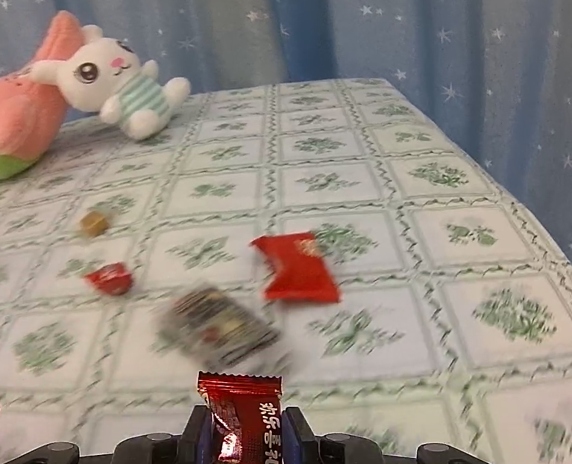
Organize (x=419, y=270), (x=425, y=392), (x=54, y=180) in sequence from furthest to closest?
1. (x=54, y=180)
2. (x=419, y=270)
3. (x=425, y=392)

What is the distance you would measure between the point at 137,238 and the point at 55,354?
5.07 inches

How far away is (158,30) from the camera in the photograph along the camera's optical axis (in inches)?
30.66

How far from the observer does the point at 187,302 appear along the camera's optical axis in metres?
0.259

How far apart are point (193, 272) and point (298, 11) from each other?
0.588 meters

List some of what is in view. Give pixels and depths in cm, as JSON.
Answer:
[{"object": "dark red candy", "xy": [245, 446], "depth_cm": 12.5}]

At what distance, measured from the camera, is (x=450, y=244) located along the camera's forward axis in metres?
0.317

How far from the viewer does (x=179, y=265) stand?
0.324 meters

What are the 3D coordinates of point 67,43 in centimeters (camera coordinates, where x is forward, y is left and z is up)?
(51.8, 28.1, 26.7)

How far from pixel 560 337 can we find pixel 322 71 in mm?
656

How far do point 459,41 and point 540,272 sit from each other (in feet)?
1.895

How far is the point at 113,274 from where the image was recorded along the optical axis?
0.295m

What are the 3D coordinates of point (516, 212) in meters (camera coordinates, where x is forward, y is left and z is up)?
(0.345, -0.194, 0.023)

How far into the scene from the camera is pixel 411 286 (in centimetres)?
28.2

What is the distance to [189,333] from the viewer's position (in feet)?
0.775

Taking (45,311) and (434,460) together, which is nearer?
(434,460)

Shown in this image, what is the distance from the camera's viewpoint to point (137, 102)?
0.536m

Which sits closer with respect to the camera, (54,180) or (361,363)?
(361,363)
